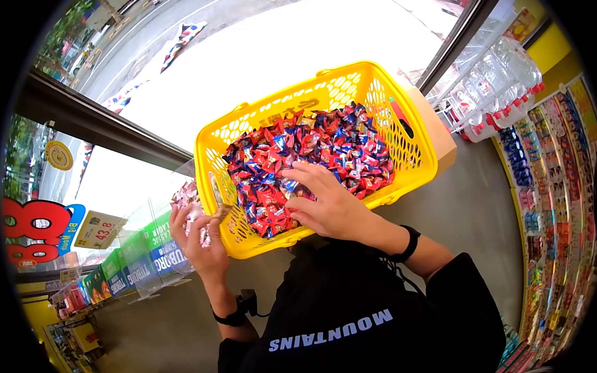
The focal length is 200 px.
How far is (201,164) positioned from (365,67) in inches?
16.95

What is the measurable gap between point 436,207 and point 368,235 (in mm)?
1520

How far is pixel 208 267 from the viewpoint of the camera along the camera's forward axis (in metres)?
0.28

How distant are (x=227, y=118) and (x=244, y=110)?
0.142ft

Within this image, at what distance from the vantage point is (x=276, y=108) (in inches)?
17.35

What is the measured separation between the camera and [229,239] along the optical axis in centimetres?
37.5

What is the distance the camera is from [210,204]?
38.2 centimetres

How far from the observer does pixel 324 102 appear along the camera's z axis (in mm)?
485

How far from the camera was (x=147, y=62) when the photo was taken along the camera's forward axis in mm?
3131

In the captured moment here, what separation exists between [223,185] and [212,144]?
4.20 inches

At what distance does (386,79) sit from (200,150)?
447mm

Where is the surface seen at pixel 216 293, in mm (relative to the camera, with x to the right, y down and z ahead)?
(-150, 189, 296)

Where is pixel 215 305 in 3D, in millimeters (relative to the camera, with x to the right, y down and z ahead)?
(-161, 224, 305)

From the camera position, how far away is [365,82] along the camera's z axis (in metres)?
0.43

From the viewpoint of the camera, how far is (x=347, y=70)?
0.39 m

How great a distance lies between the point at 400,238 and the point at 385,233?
3.5 cm

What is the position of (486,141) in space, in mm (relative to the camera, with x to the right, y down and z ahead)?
(2366, -612, 1606)

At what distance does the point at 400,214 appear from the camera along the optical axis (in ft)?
5.62
